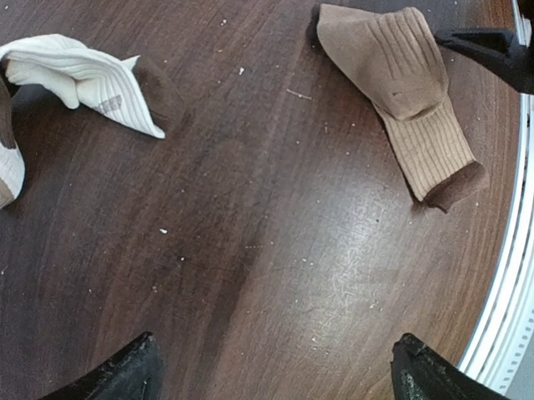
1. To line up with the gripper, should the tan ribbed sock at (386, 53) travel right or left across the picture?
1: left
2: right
1
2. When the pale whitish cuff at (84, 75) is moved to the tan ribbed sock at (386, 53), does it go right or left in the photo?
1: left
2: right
2
